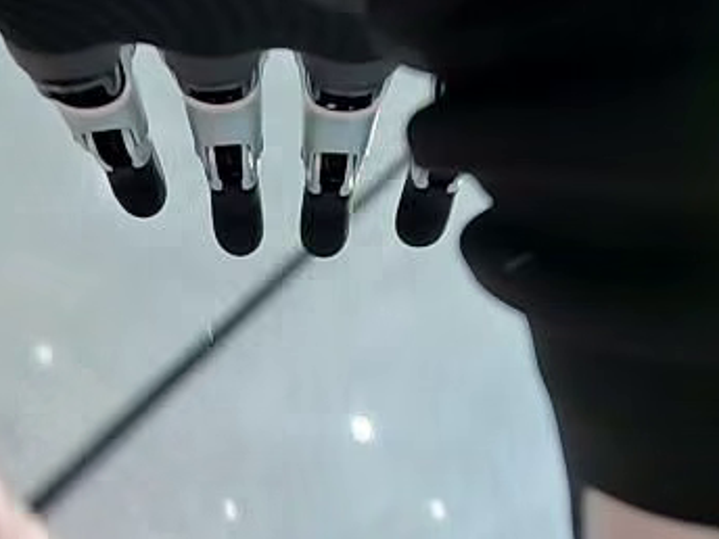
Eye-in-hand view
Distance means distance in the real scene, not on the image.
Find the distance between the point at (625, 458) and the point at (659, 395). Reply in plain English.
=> Close to 0.01 m.
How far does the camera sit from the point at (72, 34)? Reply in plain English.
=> 0.08 m or so.
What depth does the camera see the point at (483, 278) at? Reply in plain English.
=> About 0.07 m from the camera.
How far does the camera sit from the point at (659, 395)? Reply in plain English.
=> About 0.06 m.
